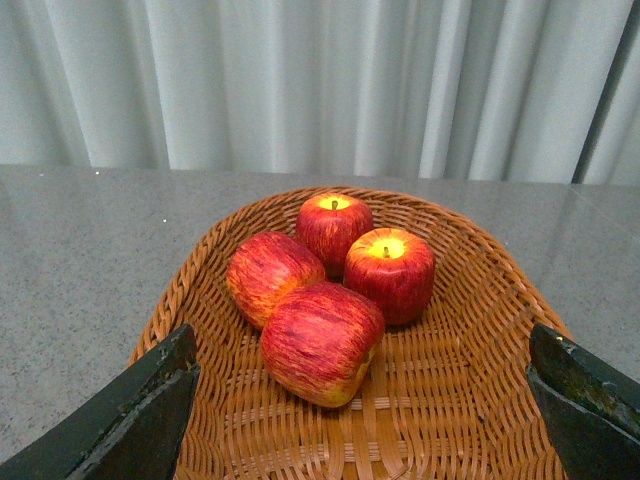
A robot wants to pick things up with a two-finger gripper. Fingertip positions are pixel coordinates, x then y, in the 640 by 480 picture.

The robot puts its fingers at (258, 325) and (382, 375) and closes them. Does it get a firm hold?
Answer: Yes

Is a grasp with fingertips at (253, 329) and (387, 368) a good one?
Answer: Yes

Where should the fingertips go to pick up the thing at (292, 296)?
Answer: [[248, 340], [397, 344]]

